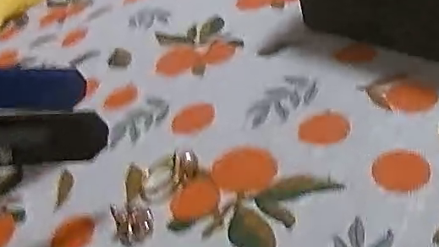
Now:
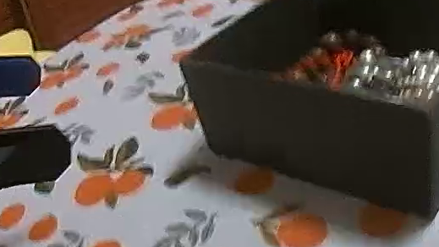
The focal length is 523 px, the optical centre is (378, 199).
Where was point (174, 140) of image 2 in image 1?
[264, 18]
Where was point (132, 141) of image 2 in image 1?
[217, 19]
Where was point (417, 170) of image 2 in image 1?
out of view
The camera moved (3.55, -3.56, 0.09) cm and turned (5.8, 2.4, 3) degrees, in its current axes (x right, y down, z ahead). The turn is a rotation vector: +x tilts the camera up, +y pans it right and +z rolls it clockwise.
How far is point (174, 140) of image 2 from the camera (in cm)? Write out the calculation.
In image 1: (264, 18)
Lens distortion: too large to triangulate
Depth ≈ 27.9 cm
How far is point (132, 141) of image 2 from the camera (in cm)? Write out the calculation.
In image 1: (217, 19)
Lens distortion: too large to triangulate
Depth ≈ 28.3 cm
